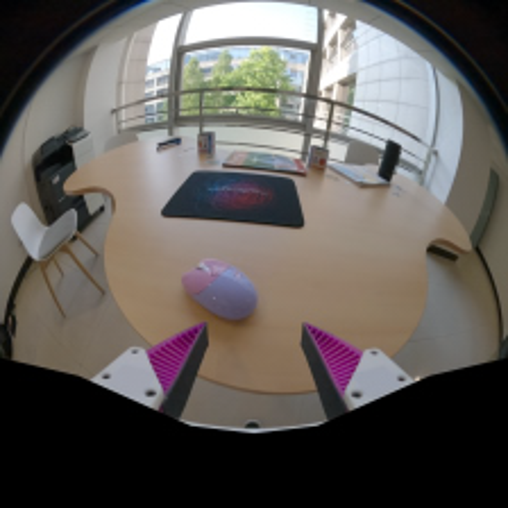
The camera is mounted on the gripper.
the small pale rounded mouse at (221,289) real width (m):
0.056
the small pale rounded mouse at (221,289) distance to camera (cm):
21.7
